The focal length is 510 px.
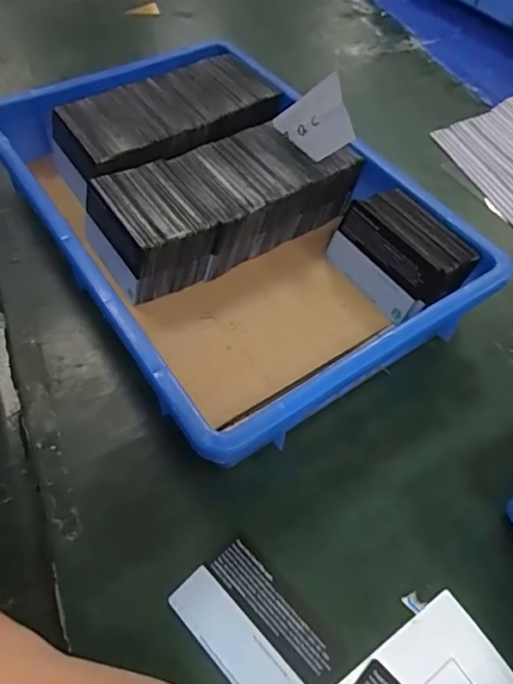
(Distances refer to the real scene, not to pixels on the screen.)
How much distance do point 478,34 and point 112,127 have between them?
531 mm

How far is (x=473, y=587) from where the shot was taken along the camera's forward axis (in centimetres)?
28.2

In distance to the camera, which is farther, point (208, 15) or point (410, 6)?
point (208, 15)

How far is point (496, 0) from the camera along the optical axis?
64.7 cm

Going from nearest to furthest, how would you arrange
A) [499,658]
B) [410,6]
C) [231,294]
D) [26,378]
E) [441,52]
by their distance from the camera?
[499,658] → [26,378] → [231,294] → [441,52] → [410,6]

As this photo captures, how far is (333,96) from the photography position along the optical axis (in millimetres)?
359

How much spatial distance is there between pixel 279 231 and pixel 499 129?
28.4cm

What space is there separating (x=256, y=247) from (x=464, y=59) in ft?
1.476

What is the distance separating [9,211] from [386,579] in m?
0.396

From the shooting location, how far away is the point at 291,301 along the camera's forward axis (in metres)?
0.368

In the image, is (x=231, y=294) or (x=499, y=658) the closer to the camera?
(x=499, y=658)

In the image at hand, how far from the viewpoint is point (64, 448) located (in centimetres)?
31.4

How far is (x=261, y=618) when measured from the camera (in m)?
0.267

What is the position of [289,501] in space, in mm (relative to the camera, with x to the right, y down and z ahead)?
(20, 94, 302)

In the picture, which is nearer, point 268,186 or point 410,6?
point 268,186

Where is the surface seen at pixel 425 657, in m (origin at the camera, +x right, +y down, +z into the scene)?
(0.086, 0.160, 0.260)

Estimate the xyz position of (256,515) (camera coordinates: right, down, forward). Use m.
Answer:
(0.000, 0.100, 0.296)

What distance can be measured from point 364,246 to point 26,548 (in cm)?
29.0

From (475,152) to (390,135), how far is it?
94mm

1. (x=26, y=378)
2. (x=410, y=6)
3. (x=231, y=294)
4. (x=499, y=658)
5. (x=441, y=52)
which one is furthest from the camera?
(x=410, y=6)

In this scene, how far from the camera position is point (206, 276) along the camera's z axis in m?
0.378

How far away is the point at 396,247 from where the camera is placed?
1.167ft

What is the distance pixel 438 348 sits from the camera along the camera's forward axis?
1.202 feet
